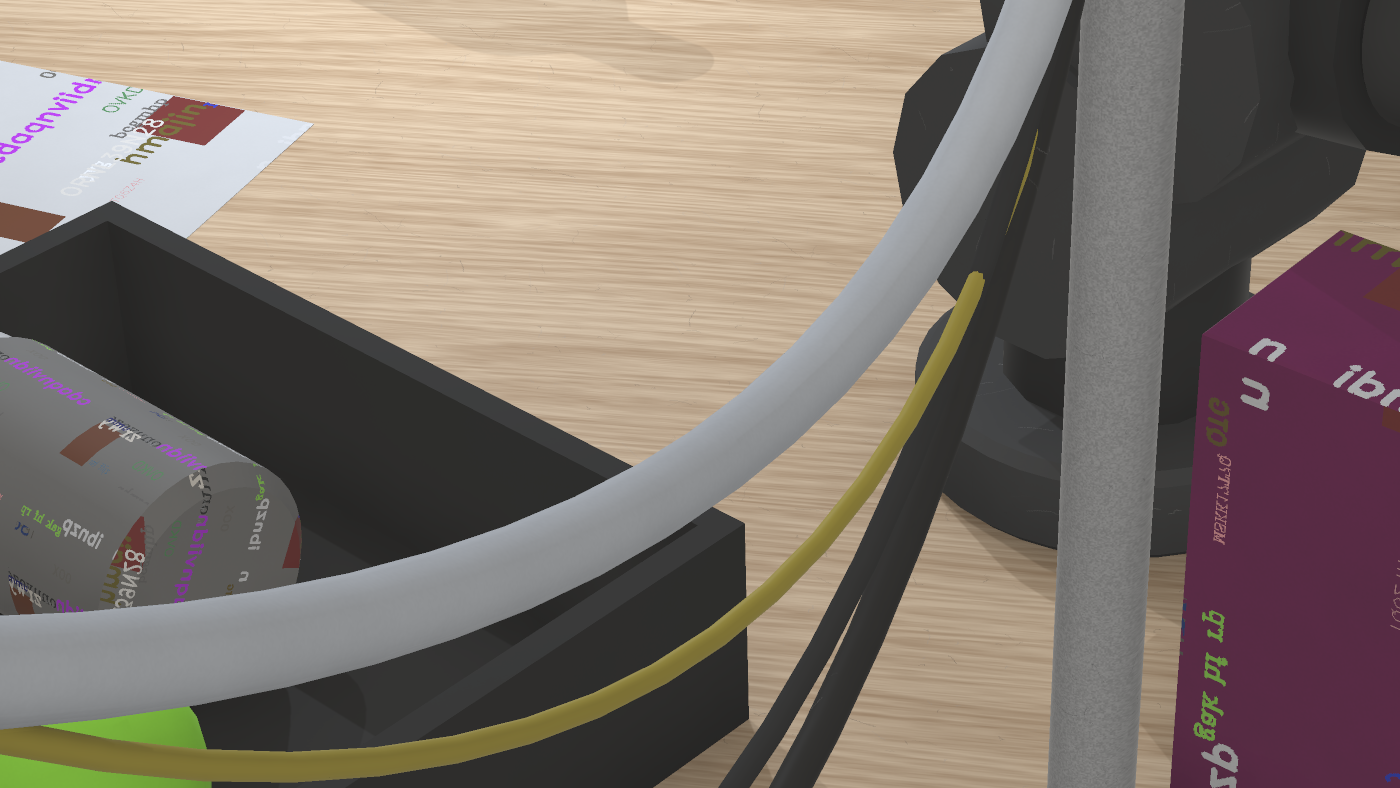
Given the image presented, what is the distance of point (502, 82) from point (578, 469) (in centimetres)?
40.5

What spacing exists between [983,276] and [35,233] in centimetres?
70.8

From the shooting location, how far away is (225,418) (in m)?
1.13

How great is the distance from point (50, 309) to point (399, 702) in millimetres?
212

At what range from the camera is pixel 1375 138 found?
0.97 m

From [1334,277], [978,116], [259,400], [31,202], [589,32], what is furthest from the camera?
[589,32]

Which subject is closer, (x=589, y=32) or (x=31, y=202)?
(x=31, y=202)

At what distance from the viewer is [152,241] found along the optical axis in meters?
1.12

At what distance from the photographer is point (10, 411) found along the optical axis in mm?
1018

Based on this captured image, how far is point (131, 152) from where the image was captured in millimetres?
1328

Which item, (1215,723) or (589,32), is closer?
(1215,723)

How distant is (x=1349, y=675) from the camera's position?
900 mm

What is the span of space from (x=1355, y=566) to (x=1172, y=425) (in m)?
0.20

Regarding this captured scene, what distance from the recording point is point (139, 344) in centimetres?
115.3

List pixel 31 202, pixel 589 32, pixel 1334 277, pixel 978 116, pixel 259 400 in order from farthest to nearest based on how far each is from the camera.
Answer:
pixel 589 32 > pixel 31 202 > pixel 259 400 > pixel 1334 277 > pixel 978 116

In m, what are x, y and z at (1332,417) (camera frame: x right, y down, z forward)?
(0.168, 0.006, 0.863)

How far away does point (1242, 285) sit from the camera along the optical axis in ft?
3.53

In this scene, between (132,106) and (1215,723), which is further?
(132,106)

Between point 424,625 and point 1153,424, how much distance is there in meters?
0.35

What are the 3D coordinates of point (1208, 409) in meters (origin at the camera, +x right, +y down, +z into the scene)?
(0.140, 0.004, 0.891)

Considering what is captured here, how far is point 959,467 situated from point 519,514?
156mm

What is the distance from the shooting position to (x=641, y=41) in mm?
1400

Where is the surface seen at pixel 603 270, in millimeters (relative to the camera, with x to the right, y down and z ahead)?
(-37, -47, 1241)
